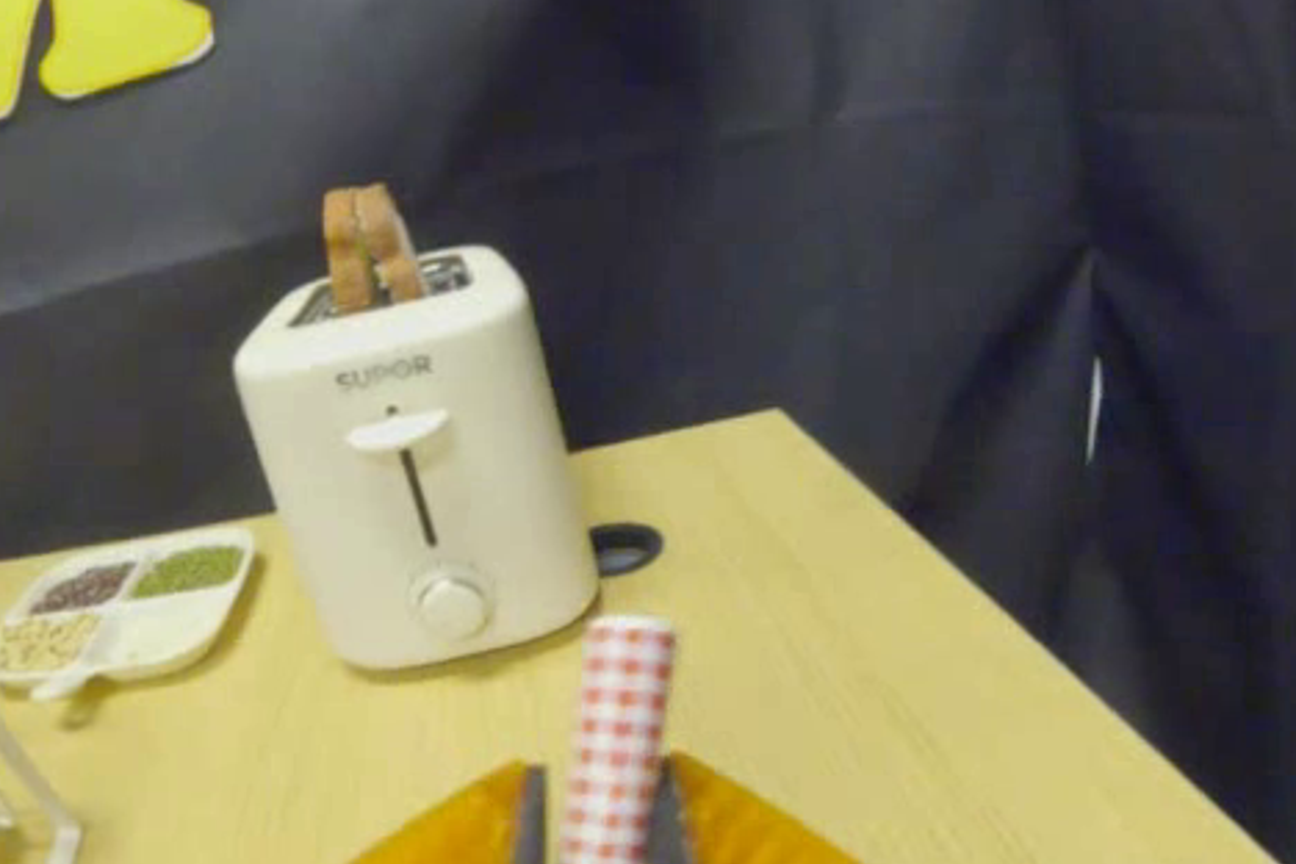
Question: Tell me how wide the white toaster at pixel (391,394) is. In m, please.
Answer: 0.114 m

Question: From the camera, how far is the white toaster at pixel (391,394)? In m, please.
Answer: 0.314 m

